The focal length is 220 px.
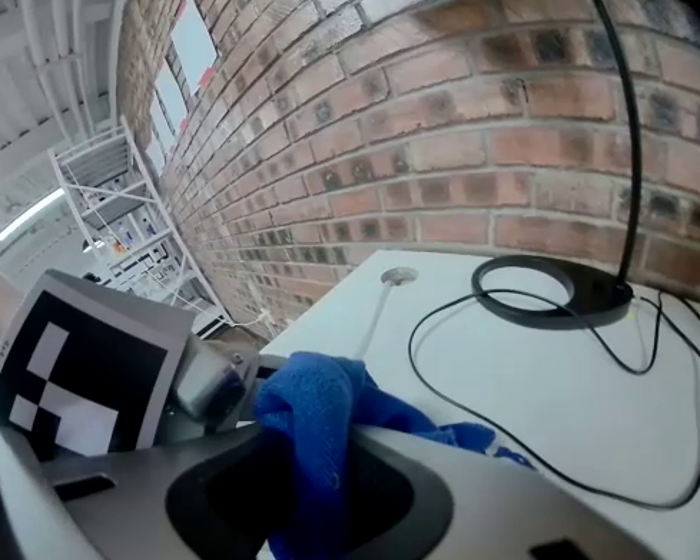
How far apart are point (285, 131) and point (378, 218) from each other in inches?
11.15

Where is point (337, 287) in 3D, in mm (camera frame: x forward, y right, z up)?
(365, -21, -12)

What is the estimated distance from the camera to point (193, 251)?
140.9 centimetres

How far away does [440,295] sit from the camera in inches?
10.91

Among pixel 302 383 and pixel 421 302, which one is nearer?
pixel 302 383

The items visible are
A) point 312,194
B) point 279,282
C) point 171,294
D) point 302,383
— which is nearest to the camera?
point 302,383

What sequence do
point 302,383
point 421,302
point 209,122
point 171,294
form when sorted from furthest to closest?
point 171,294 > point 209,122 > point 421,302 > point 302,383

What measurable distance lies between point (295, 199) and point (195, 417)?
53.6 cm

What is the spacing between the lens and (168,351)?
5.6cm

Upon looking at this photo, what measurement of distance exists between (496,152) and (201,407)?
0.387m

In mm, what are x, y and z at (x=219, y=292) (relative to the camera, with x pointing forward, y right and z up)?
(1553, -1049, -85)

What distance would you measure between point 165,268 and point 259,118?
1894 mm

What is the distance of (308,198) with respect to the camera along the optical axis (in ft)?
1.637

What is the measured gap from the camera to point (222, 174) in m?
0.643

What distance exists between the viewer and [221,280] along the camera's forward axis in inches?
52.31

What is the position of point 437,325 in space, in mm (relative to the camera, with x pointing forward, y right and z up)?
(233, 98, -49)

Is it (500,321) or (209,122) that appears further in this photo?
(209,122)

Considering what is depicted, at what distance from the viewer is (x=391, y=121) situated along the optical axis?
0.309 meters

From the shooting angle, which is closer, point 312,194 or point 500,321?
point 500,321

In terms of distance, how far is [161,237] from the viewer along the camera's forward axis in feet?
4.352

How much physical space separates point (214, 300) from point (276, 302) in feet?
3.606

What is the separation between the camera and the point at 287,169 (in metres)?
0.484

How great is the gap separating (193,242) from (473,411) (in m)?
1.692
